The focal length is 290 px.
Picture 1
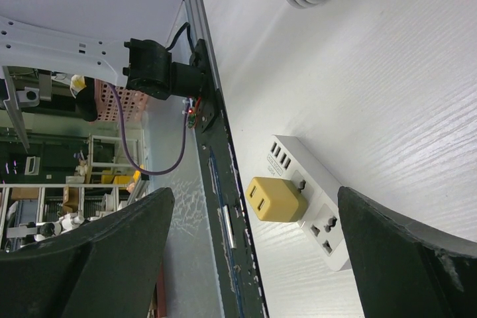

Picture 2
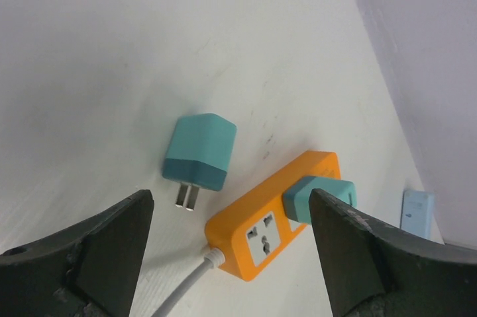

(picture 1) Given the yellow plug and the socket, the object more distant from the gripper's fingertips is the socket.
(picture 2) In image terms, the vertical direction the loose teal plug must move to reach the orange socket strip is down.
